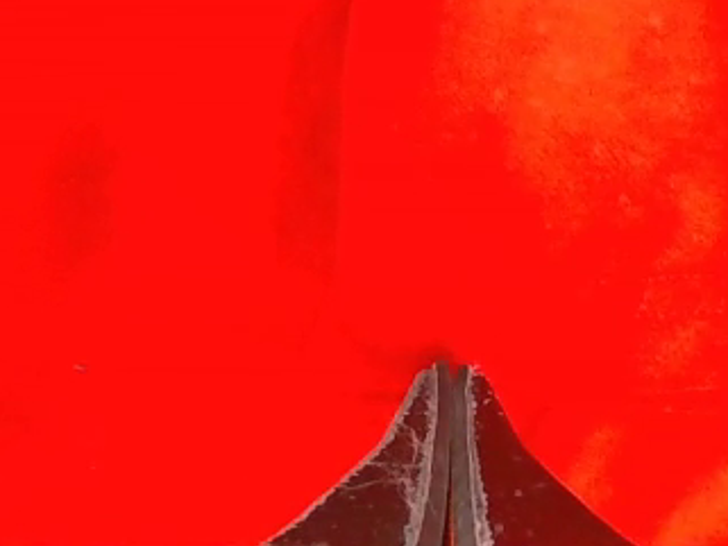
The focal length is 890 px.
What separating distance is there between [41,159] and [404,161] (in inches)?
2.44

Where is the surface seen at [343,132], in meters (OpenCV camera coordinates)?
(-0.003, -0.024, 0.152)

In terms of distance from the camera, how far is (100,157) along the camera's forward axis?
15.7 cm

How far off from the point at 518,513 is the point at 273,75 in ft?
0.308

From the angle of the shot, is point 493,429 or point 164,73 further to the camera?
point 164,73

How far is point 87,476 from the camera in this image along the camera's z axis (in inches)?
6.19

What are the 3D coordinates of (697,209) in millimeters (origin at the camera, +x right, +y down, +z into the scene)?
(58, -11, 148)

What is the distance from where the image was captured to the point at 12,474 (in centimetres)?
15.7

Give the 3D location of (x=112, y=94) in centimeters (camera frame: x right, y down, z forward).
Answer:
(-4.3, -3.1, 15.7)

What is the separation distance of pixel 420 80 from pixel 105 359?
7.2cm

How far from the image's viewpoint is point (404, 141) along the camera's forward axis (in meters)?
0.150

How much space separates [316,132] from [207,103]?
0.019 metres

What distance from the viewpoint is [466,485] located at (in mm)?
96

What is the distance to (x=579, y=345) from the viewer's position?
0.489ft

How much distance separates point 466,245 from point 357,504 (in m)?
0.067

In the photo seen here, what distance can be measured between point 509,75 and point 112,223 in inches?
2.84

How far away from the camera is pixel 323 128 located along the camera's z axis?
0.155 meters

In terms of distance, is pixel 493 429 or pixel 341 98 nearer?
pixel 493 429

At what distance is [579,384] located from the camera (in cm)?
15.0

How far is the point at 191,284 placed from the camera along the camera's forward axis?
15.6 centimetres
